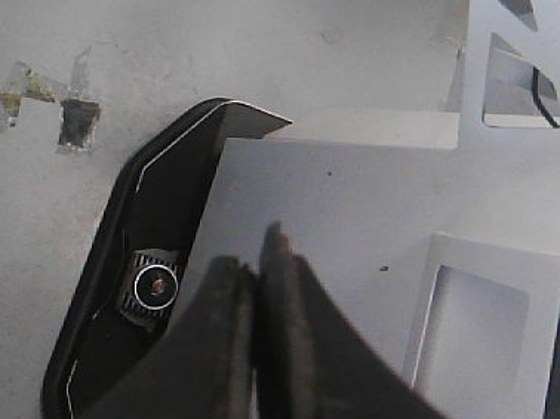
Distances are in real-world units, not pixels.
Operator: What is the direct line distance between pixel (98, 138) and pixel (375, 379)? A rough figure will do.
Robot: 96 cm
Operator: How much extra depth does pixel (437, 92) have over pixel (468, 249)? A rough figure will do.
Robot: 80 cm
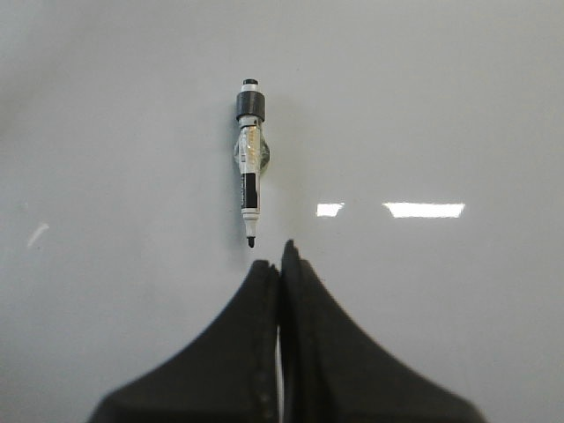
Operator: What is the direct line distance between pixel (470, 135) and pixel (284, 55)? A rough figure will do.
Robot: 17 cm
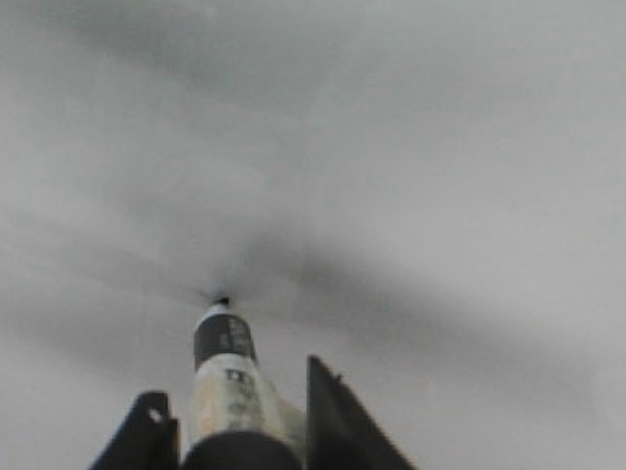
Operator: What is the direct line distance between pixel (301, 243) and pixel (388, 238)? A rough figure will do.
Robot: 2 cm
